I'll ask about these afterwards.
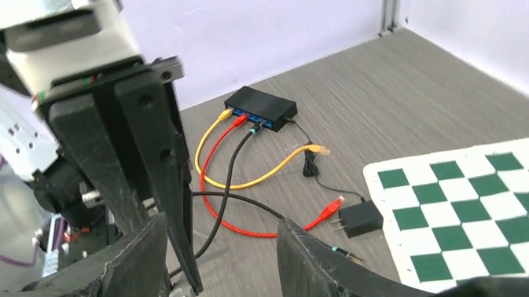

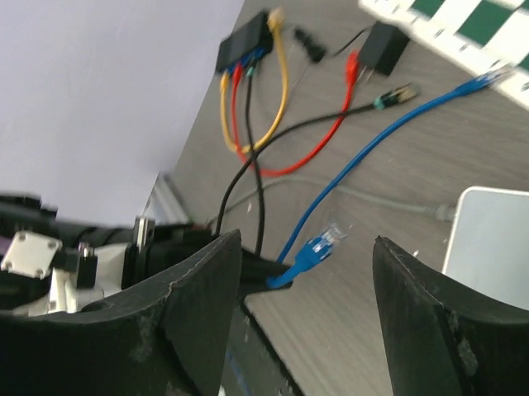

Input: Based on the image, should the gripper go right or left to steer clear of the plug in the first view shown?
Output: left
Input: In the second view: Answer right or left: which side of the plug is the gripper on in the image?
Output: left
